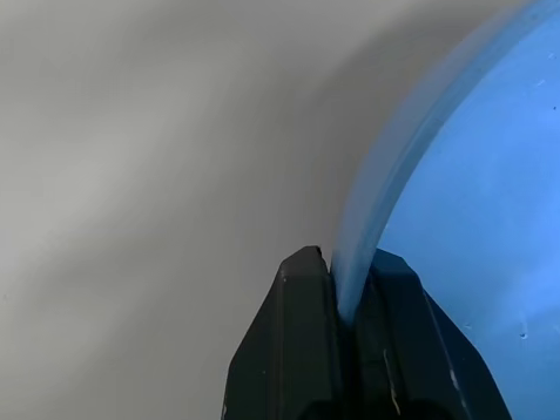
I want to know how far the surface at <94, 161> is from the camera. Around 0.123 m.
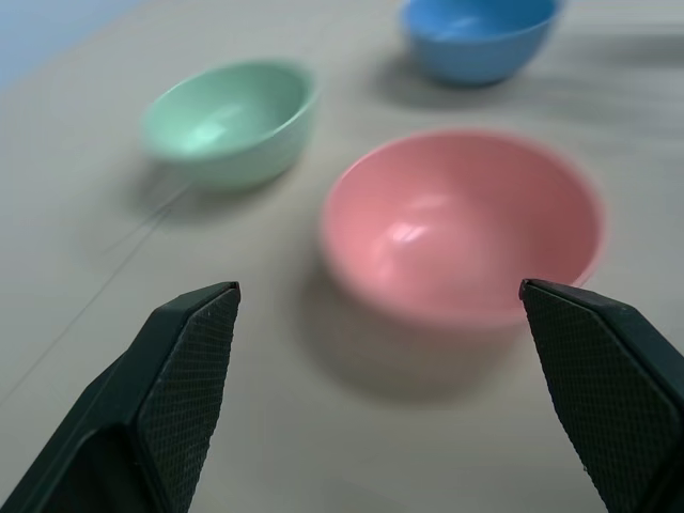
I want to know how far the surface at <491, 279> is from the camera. Around 0.226 m.
